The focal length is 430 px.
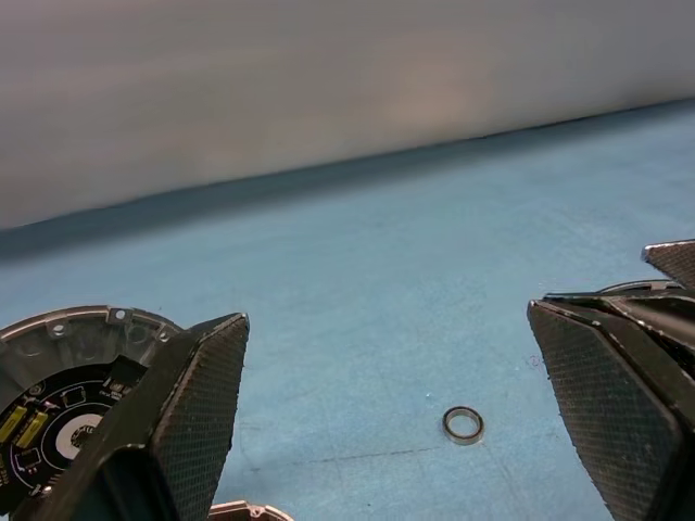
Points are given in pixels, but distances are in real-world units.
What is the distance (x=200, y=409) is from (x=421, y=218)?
1.113 ft

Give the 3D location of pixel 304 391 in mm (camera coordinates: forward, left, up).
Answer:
(241, 24, -71)

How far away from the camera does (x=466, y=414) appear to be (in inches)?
8.54

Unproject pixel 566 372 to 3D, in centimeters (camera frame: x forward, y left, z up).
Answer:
(9.0, -4.6, -2.3)

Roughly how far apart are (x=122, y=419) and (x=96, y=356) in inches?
3.55

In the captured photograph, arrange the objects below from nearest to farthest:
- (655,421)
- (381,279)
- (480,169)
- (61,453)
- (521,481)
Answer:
(655,421) < (61,453) < (521,481) < (381,279) < (480,169)

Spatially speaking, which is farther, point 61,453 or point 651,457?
point 61,453

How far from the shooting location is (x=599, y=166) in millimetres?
462

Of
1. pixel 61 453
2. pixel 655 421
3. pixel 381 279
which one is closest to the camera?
pixel 655 421

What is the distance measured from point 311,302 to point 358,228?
0.107 metres

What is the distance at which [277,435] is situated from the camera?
0.218m

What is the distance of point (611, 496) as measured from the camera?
75 millimetres

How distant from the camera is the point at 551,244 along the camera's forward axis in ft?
1.136

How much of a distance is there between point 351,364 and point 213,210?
259mm

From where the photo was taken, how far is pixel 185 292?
328 mm

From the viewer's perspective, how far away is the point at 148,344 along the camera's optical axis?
0.149 metres

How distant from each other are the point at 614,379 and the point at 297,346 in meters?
0.216

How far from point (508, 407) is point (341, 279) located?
152 millimetres

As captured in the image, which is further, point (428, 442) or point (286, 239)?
point (286, 239)

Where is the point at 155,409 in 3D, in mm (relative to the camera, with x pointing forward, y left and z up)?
(66, 30, -22)

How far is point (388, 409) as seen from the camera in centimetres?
22.6

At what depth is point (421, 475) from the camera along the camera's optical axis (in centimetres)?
19.4

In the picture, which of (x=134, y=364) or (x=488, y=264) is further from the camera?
(x=488, y=264)
